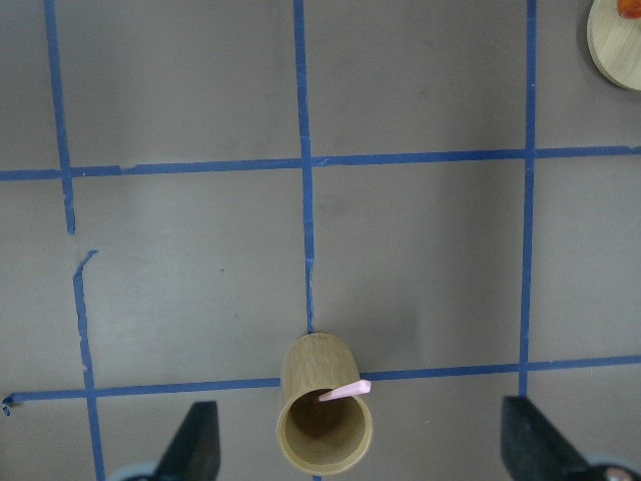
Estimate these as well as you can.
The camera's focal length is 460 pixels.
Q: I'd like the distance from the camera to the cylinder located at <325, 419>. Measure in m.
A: Approximately 0.461 m
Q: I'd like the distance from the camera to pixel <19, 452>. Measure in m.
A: Approximately 0.513 m
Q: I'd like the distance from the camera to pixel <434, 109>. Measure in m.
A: Approximately 0.478 m
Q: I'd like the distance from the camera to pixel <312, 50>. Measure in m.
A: Approximately 0.464 m
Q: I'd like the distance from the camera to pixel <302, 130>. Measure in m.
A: Approximately 0.475 m
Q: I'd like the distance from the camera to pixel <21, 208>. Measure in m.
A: Approximately 0.474 m
